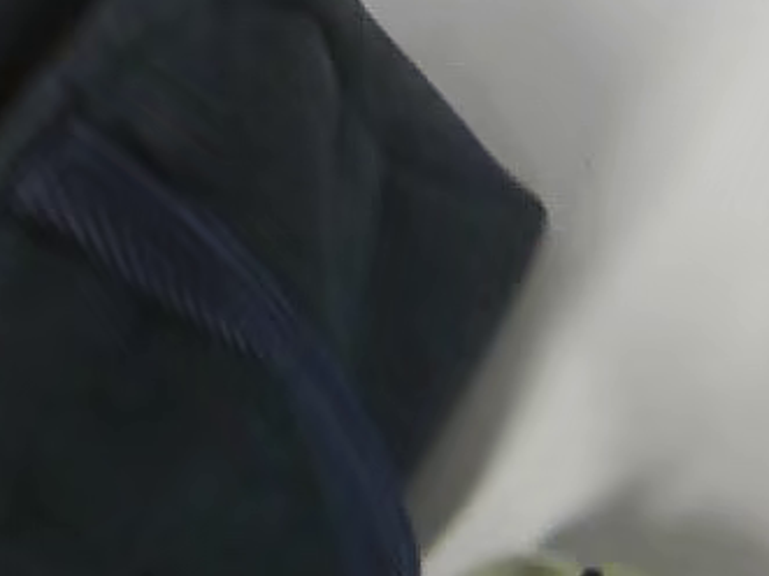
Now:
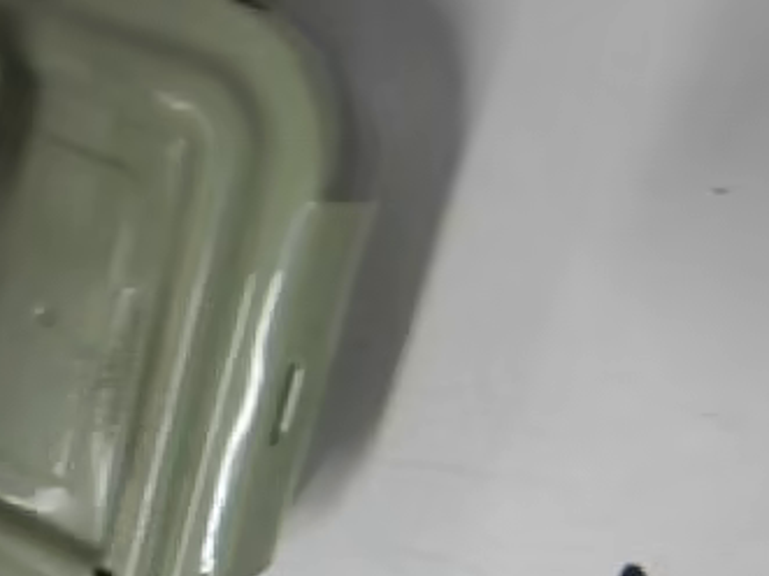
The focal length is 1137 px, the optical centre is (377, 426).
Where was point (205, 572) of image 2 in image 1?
out of view
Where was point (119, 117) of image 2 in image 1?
out of view
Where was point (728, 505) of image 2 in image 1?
out of view
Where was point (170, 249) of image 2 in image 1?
out of view
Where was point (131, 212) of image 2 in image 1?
out of view
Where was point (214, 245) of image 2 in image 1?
out of view
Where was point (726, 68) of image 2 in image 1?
out of view
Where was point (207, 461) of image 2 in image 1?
out of view
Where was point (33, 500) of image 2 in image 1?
out of view
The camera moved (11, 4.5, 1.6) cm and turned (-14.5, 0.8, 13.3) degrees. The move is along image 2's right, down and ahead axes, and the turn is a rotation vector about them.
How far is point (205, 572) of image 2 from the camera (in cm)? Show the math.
Same point in image 1: out of view, so can't triangulate
Depth ≈ 23.6 cm
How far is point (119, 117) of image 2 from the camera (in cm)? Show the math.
Same point in image 1: out of view, so can't triangulate
Depth ≈ 21.5 cm
